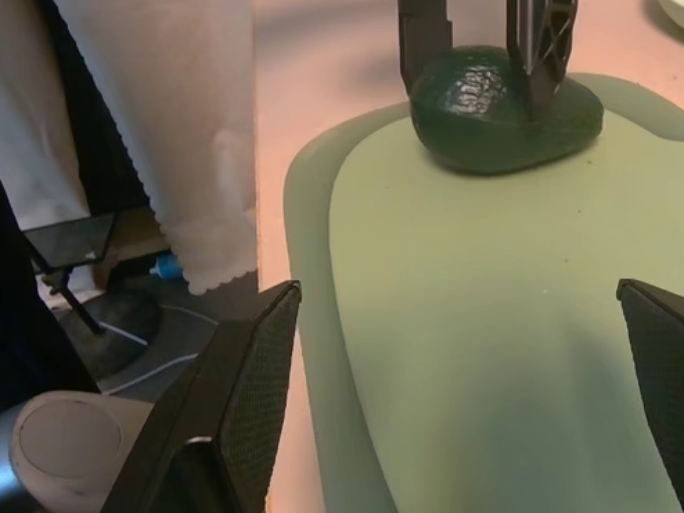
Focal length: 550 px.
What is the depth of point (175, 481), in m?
0.075
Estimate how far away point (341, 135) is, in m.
0.316
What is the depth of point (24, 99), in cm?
87.1
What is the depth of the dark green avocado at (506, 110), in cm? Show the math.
True size ≈ 9.1 cm
Opposite edges: (411, 110), (603, 110)
Apparent size = 603 − 411 = 192 px
Depth = focal length × true size / apparent size = 550 × 9.1 / 192 = 26.1 cm
